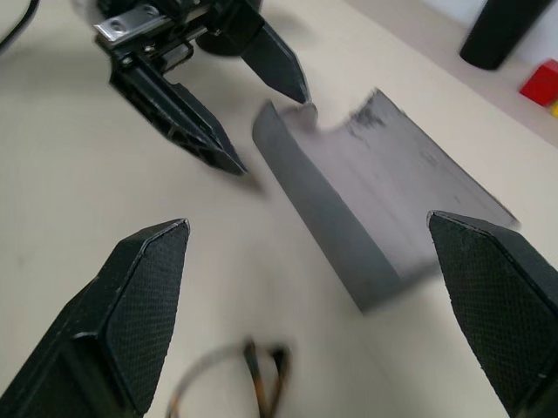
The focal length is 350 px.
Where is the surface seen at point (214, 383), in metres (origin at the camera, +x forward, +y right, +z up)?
(0.153, -0.027, -0.078)

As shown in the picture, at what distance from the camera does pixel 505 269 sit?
2.70 inches

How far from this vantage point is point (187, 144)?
0.576 ft

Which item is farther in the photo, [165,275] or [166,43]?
[166,43]

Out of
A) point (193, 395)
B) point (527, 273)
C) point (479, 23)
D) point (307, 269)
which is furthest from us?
point (479, 23)

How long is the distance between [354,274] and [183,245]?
0.117 meters

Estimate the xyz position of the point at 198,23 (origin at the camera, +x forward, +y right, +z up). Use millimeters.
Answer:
(204, -46, 111)

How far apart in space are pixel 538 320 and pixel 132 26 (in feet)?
0.638

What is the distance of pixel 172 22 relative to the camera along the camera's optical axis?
0.593ft

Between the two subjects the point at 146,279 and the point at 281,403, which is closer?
the point at 146,279

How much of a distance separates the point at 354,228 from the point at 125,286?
0.476 feet

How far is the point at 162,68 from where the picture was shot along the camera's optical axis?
7.55 inches

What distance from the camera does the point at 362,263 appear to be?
0.184 m

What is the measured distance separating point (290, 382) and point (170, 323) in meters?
0.096

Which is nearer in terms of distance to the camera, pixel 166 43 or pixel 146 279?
pixel 146 279

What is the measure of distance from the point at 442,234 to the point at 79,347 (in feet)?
0.293

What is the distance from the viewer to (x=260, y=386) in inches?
6.13

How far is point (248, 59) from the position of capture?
0.237 meters

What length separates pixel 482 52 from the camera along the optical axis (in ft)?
1.493

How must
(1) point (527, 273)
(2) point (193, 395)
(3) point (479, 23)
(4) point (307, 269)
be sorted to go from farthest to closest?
(3) point (479, 23) → (4) point (307, 269) → (2) point (193, 395) → (1) point (527, 273)

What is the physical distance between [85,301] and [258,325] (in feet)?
0.404

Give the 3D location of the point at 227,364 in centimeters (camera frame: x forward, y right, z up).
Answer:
(15.9, -2.2, -7.2)

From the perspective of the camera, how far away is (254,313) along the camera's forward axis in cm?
17.7
